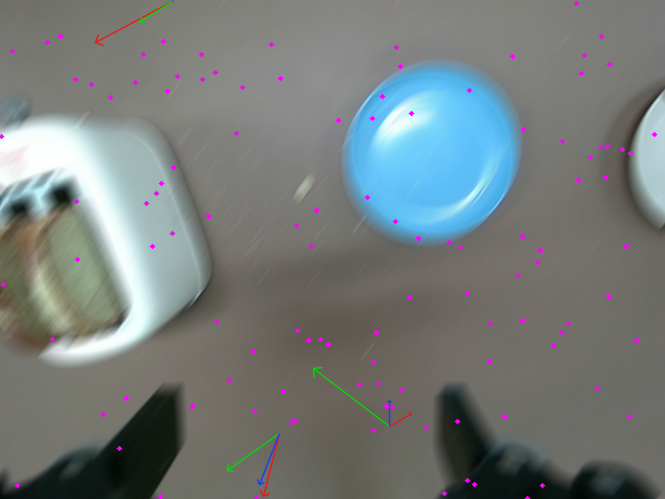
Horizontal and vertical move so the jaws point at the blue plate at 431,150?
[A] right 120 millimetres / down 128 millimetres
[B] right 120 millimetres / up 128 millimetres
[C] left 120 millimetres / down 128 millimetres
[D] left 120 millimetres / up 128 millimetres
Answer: B
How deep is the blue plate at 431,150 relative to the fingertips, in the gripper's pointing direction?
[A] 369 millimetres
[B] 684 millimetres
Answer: A
